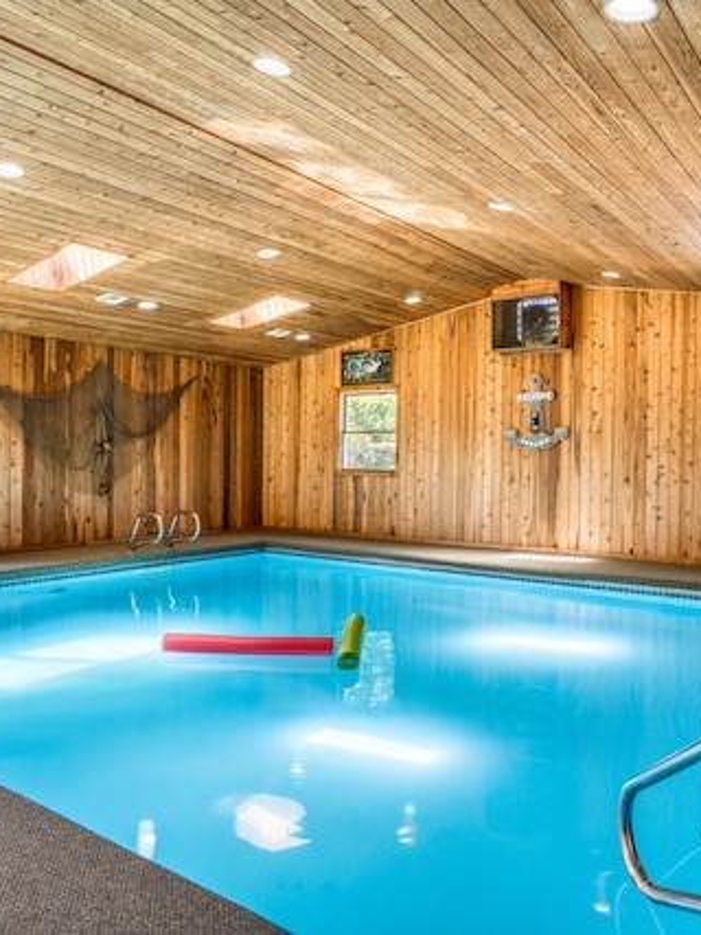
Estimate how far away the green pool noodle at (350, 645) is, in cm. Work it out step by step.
Edges: (355, 612), (345, 670)
Real size ≈ 36.2 cm
Apparent size = sqrt((355 - 345)^2 + (670 - 612)^2) = 59 px
Focal length ≈ 860 px
Depth = focal length * real size / apparent size = 860 * 36.2 / 59 = 527.7 cm
